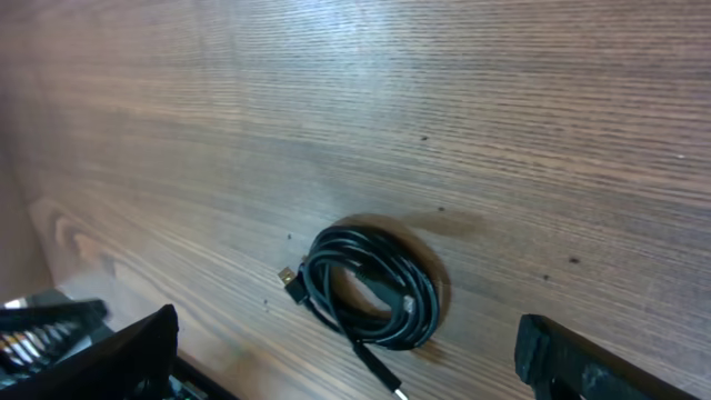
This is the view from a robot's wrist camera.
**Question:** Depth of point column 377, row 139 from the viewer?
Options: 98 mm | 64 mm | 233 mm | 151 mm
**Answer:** 233 mm

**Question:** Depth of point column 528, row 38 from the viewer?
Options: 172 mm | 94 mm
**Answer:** 172 mm

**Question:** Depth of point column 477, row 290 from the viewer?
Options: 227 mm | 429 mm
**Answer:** 227 mm

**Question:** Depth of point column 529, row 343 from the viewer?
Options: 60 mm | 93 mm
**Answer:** 93 mm

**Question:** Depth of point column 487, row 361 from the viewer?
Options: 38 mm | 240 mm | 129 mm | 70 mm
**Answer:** 240 mm

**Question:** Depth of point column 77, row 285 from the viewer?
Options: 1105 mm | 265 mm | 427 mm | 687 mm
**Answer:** 687 mm

